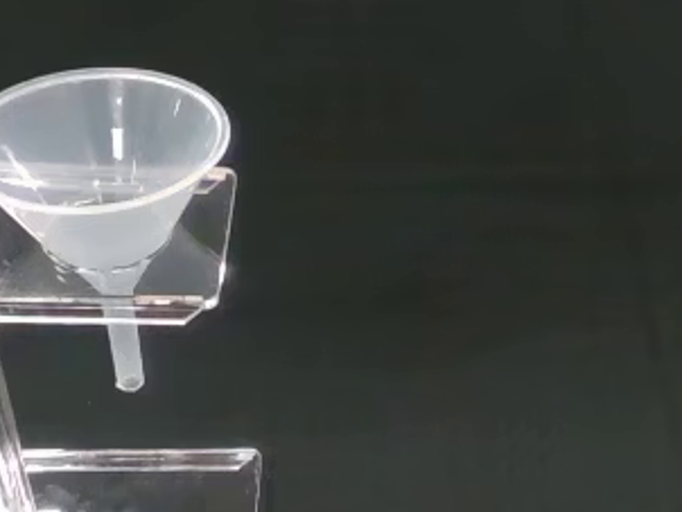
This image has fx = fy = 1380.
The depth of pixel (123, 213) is 0.44 m.
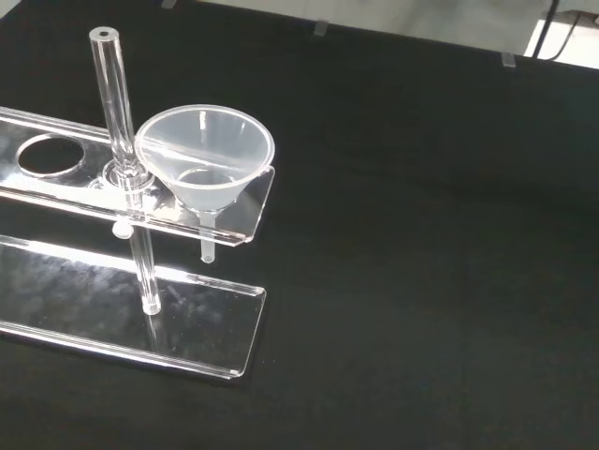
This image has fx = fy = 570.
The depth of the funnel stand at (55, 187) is 0.39 m.
